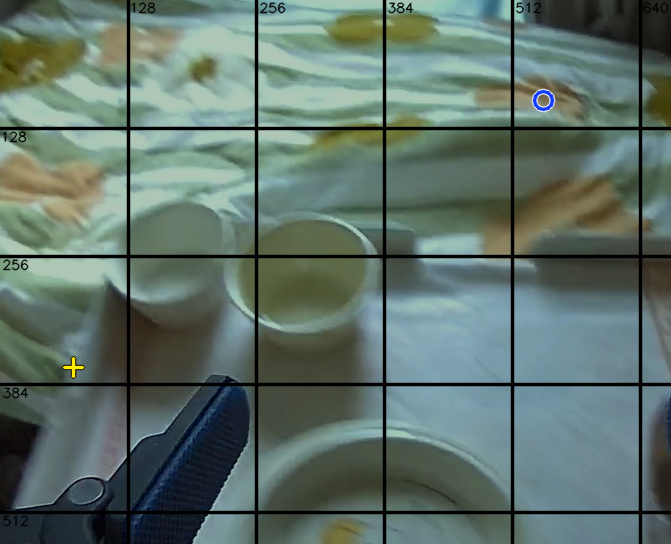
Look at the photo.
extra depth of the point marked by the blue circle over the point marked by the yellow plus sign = 23 inches
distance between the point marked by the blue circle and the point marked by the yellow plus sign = 37 inches
